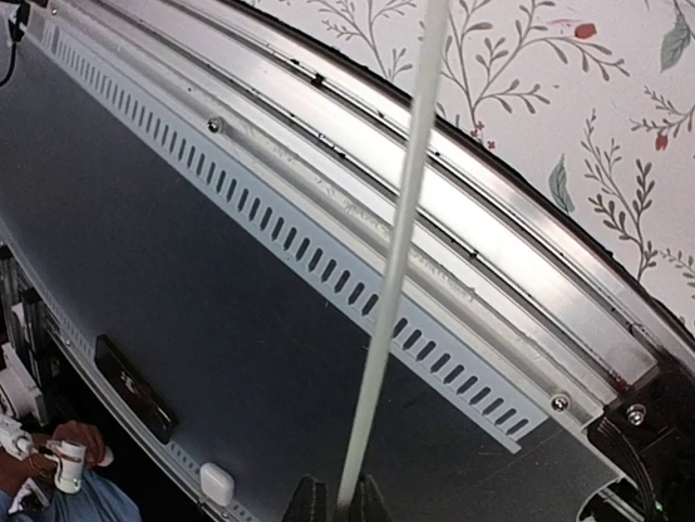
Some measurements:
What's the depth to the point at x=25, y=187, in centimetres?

around 45.9 centimetres

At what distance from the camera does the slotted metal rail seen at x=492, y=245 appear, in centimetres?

around 21.3 centimetres

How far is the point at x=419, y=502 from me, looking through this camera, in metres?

around 0.299 metres

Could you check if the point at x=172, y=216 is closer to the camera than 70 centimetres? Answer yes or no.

yes

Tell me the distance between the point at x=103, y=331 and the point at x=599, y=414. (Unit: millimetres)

around 506 millimetres

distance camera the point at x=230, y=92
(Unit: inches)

around 10.1 inches

